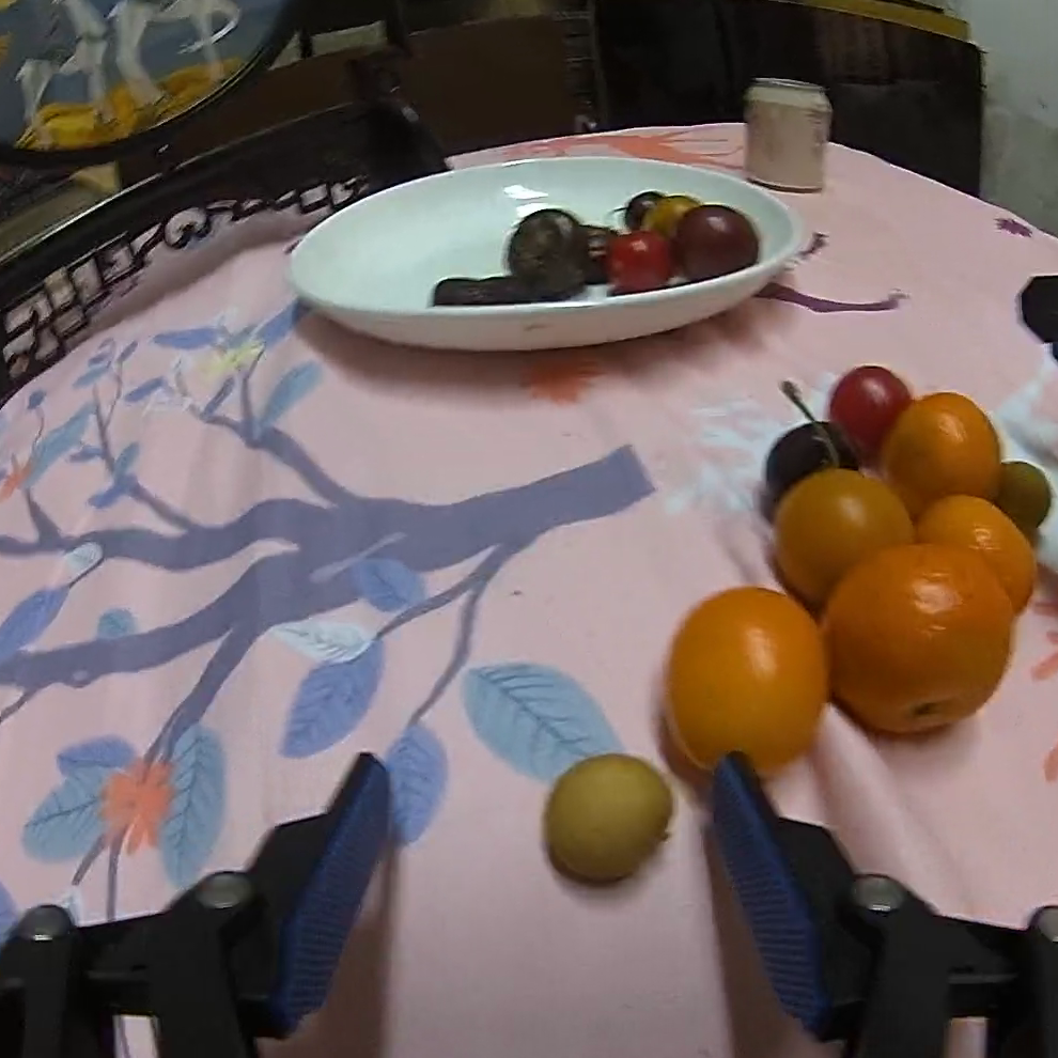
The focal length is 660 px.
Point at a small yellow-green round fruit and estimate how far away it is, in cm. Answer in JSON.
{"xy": [609, 818], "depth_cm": 11.6}
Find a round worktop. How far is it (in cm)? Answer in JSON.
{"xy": [141, 580], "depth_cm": 19.2}
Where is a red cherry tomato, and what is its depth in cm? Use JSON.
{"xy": [637, 258], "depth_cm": 25.4}
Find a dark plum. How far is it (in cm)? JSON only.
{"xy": [717, 242], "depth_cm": 24.2}
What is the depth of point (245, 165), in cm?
34.9
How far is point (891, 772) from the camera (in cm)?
13.1
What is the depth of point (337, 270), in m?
0.301
